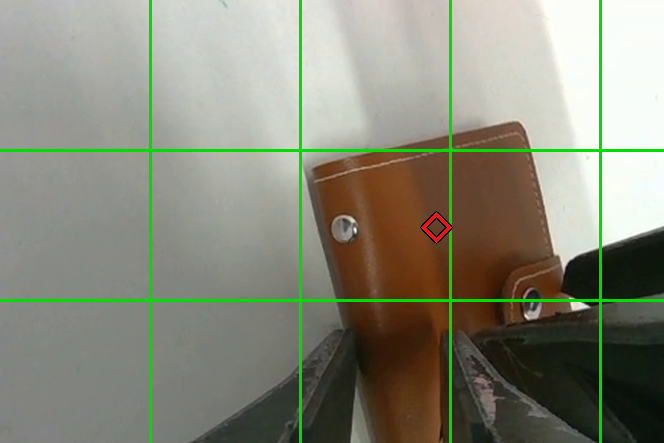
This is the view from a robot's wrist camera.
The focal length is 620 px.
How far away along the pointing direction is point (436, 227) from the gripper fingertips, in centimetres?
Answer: About 3.1 cm.
